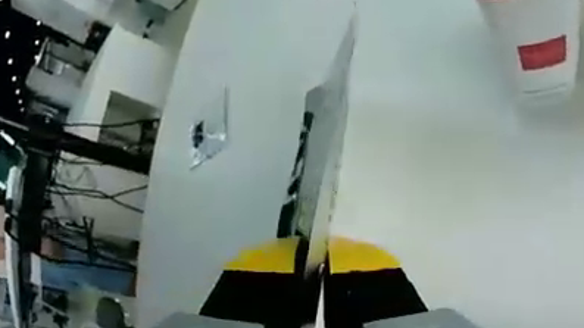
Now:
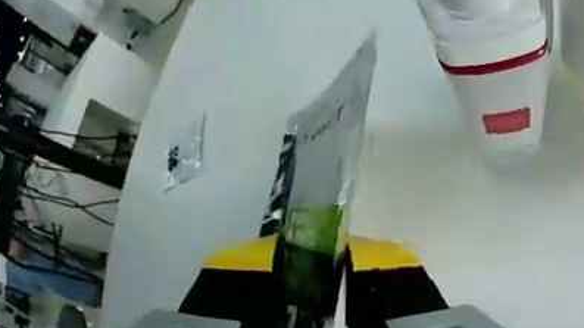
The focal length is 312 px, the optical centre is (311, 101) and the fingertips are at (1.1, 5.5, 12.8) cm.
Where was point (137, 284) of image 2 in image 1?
[169, 271]
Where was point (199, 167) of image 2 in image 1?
[224, 140]
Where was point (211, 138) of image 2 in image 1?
[234, 111]
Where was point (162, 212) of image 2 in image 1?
[189, 192]
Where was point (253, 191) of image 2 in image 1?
[273, 168]
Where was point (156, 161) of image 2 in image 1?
[180, 143]
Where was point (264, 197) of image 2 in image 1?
[284, 178]
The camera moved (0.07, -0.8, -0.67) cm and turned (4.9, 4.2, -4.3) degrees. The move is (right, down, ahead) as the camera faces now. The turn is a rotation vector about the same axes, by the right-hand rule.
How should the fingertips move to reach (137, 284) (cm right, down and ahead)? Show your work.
Same point in image 1: (169, 271)
Lens distortion: too large to triangulate
Depth by eye ≈ 23.6 cm
Right of the camera ≈ -17.5 cm
Down from the camera ≈ 18.4 cm
From the fingertips = (right, down, depth) - fingertips = (-17.5, 18.4, 23.6) - (1.1, 5.5, 12.8) = (-18.6, 12.9, 10.8) cm
Between the fingers? no
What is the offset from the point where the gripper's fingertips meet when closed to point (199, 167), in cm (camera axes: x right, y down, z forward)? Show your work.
Same point in image 1: (224, 140)
Lens distortion: small
Corrected for the turn = (224, 140) rotated by (-4.9, -4.2, 4.3) degrees = (194, 161)
Parallax in y = 161 - 167 = -6 px, too small to triangulate
Depth by eye ≈ 25.4 cm
Right of the camera ≈ -9.8 cm
Down from the camera ≈ 5.7 cm
From the fingertips = (right, down, depth) - fingertips = (-9.8, 5.7, 25.4) - (1.1, 5.5, 12.8) = (-10.9, 0.2, 12.6) cm
Between the fingers? no
